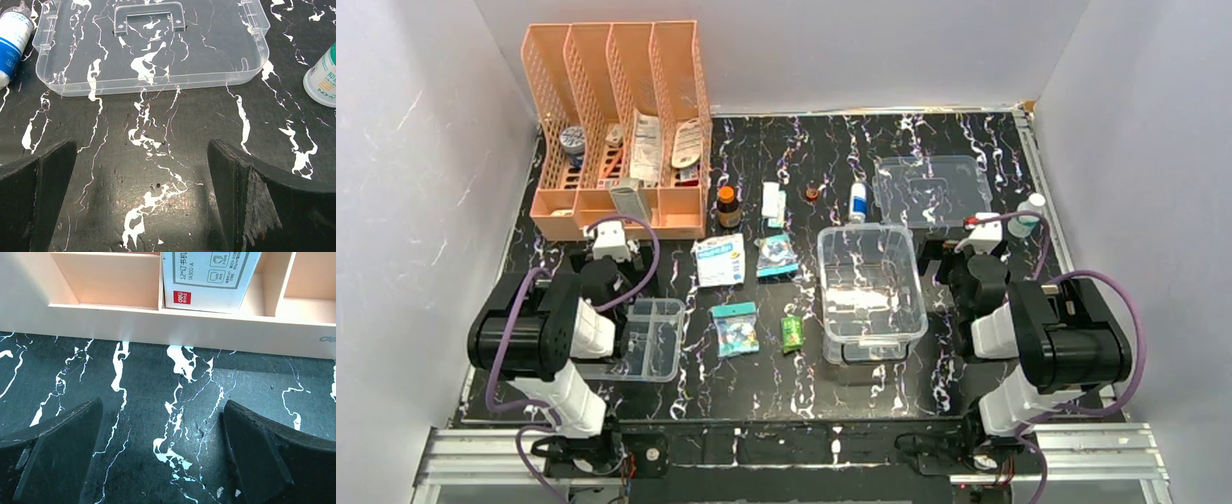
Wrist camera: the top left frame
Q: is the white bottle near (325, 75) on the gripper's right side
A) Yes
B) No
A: A
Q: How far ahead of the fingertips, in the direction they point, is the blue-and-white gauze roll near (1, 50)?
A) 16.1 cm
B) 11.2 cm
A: B
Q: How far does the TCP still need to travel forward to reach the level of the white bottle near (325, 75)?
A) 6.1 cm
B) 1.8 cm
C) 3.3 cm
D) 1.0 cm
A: A
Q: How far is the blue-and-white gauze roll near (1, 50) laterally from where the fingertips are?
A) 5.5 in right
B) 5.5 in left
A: B
